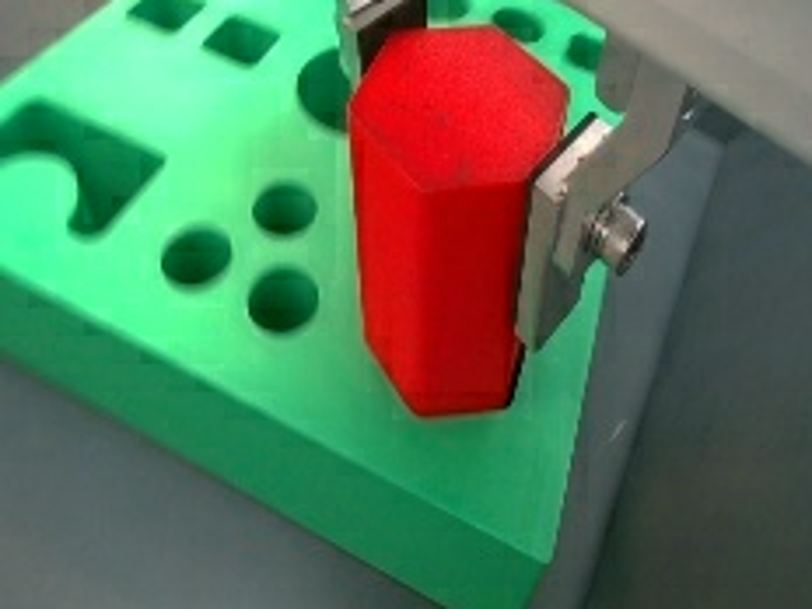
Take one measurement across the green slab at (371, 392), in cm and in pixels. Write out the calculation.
True span ≈ 23.9 cm
Edges: (71, 37), (534, 585)
Apparent span = √((534 − 71)² + (585 − 37)²) = 717 px
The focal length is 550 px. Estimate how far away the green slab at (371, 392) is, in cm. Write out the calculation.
Depth = focal length × true span ÷ apparent span = 550 × 23.9 ÷ 717 = 18.3 cm
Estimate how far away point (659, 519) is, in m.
0.179
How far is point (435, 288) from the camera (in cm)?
12.5
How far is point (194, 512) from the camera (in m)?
0.185
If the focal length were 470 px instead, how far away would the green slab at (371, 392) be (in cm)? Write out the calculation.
Depth = focal length × true span ÷ apparent span = 470 × 23.9 ÷ 717 = 15.7 cm
